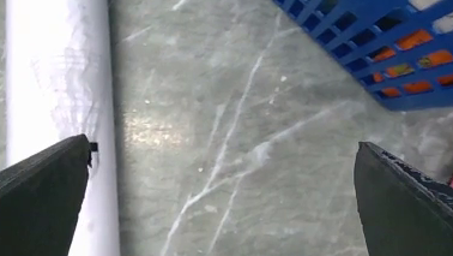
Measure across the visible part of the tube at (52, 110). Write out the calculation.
True span ≈ 6.6 cm
Opposite edges: (6, 113), (114, 108)
Span in the image = √((114 − 6)² + (113 − 108)²) = 108 px
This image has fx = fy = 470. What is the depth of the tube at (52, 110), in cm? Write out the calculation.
Distance = focal length × true span / span in the image = 470 × 6.6 / 108 = 28.7 cm
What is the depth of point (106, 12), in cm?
32.7
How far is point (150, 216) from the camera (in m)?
0.34
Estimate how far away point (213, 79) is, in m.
0.36
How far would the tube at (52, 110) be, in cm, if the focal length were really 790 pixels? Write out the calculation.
Distance = focal length × true span / span in the image = 790 × 6.6 / 108 = 48.3 cm
